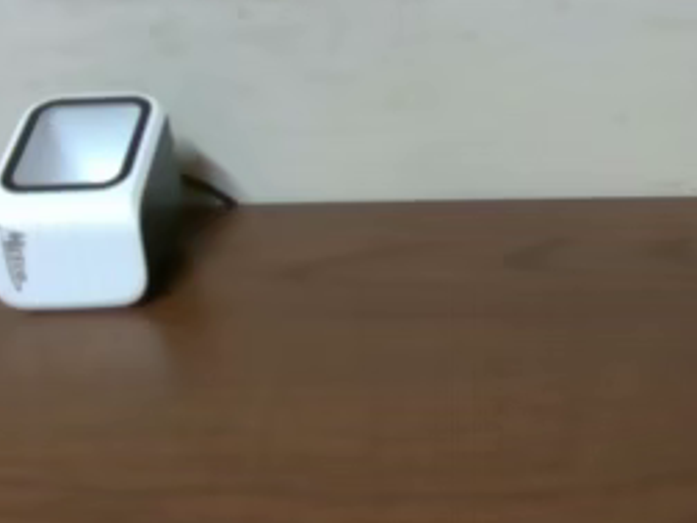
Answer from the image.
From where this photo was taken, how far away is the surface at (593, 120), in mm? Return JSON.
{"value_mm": 585}
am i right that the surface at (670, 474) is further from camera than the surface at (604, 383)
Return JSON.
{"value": false}
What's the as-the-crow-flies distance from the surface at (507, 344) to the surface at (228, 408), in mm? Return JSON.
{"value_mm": 141}
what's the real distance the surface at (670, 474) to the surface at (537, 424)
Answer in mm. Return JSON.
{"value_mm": 64}
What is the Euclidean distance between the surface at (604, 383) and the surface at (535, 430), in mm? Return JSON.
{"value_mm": 50}
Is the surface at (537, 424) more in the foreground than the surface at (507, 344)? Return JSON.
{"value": true}
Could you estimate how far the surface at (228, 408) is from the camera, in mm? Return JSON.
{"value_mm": 431}
